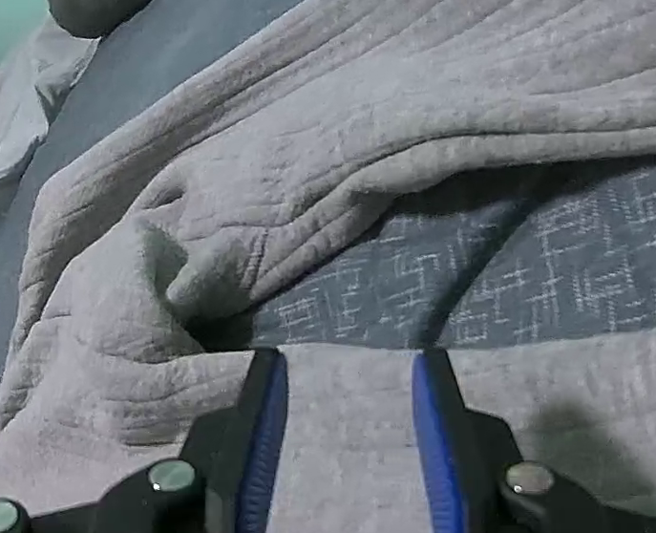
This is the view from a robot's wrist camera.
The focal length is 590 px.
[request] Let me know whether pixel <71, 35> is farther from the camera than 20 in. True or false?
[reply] True.
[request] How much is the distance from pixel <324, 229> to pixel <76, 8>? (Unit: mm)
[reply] About 1103 mm.
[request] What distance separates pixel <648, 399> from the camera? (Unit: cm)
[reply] About 12.1 cm.
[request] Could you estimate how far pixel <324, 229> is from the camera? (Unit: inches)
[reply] About 9.6 in.
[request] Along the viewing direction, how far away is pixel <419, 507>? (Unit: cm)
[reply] About 15.8 cm.
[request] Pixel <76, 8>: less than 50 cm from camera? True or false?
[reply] False.
